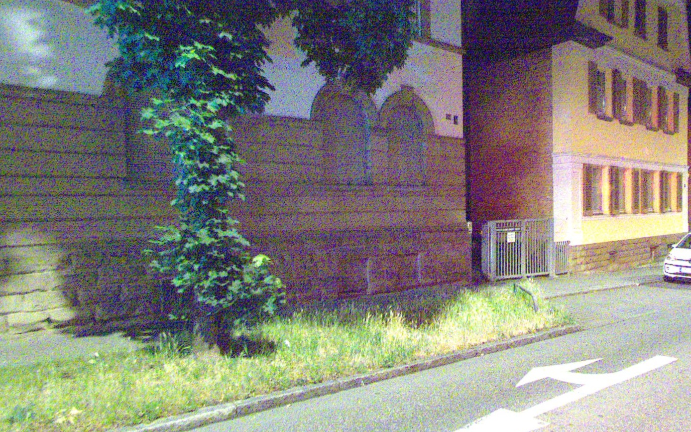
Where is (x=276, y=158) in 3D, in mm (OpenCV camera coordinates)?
(-1159, -930, 8522)

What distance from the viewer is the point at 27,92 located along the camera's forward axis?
21.4 ft

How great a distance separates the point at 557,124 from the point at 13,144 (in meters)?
13.3

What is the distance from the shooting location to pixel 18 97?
6.50 meters

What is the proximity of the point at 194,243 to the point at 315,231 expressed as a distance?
4.07 metres

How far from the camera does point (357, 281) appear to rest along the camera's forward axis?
9572mm

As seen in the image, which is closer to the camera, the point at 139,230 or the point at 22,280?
the point at 22,280

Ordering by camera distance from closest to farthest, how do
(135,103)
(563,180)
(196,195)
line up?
(196,195), (135,103), (563,180)

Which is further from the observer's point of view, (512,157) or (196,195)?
(512,157)

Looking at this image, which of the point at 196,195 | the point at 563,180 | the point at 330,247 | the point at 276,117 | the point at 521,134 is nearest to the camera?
the point at 196,195

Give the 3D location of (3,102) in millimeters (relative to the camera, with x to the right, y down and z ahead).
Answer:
(-4113, -1310, 6405)

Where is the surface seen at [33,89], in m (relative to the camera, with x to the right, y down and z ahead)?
(-3.87, -1.51, 6.56)

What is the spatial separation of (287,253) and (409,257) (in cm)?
296

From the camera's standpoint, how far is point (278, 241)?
8.43 metres

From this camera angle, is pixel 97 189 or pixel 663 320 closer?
pixel 97 189

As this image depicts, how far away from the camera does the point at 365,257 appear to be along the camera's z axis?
966cm

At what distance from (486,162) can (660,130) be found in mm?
7195

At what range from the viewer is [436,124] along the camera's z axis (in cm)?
1081

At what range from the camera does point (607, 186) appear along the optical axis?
15.5m

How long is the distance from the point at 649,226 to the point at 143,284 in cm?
1708

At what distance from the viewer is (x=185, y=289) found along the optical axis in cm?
485

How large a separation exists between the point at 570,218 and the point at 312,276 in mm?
9074

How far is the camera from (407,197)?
10.3 m
